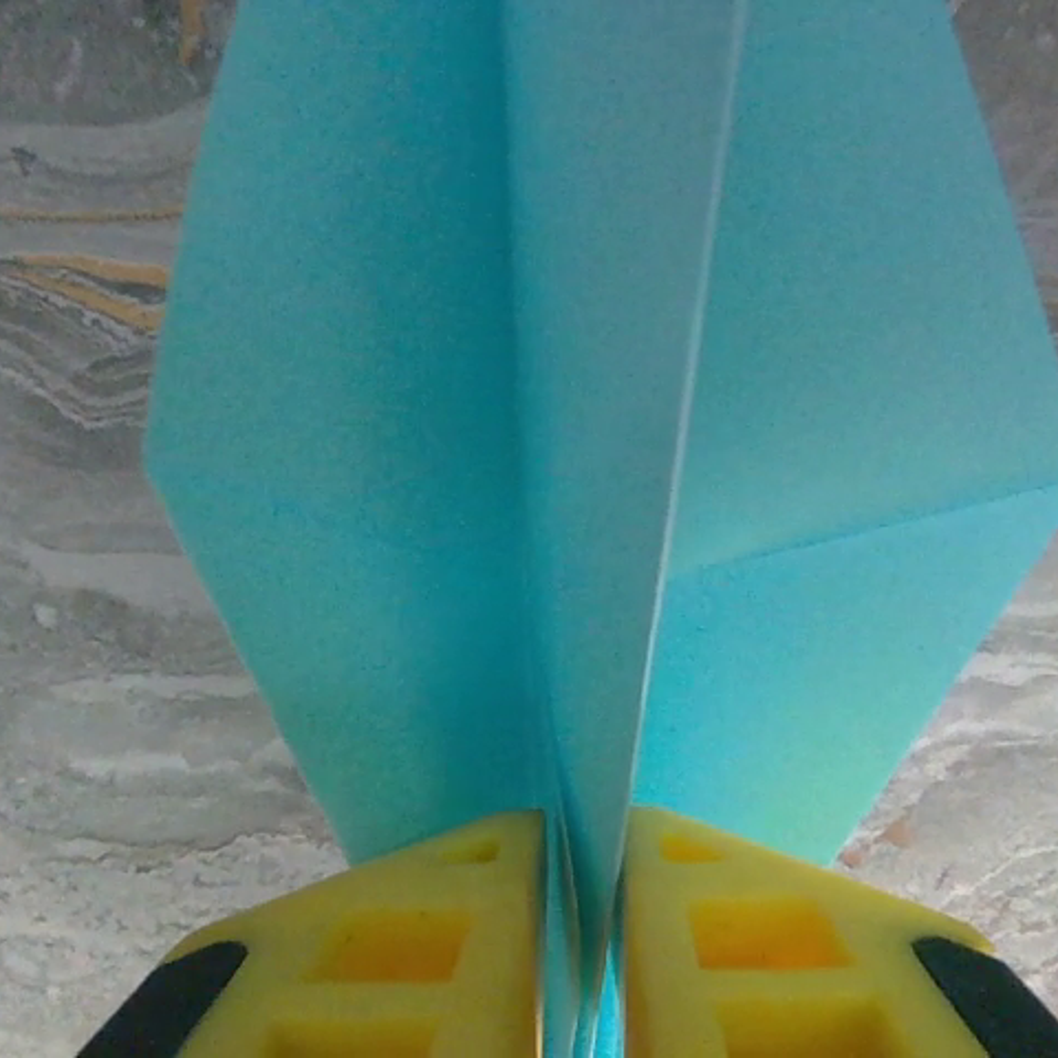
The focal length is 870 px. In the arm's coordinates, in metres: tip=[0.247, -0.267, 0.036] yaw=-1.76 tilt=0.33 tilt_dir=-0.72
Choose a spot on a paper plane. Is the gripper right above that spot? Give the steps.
Paper plane: at (510, 441)
Going straight down, the gripper lands at: (548, 770)
Error right in the image ~ -0.006 m
Error up in the image ~ 0.045 m
Image right, in the arm's axes = (cos(yaw), sin(yaw)) = (cos(-1.76), sin(-1.76)) = (-0.188, -0.982)
Image up, in the arm's axes = (-sin(yaw), cos(yaw)) = (0.982, -0.188)
Move = error right * image right + error up * image up = -0.006 * (-0.188, -0.982) + 0.045 * (0.982, -0.188) = (0.045, -0.003) m
New position = tip + move = (0.247, -0.267) + (0.045, -0.003) = (0.292, -0.270) m
Distance to move = sqrt(0.045**2 + (-0.003)**2) = 0.045 m
Lined up (within 0.02 m)? 0.045 >= 0.02, so no
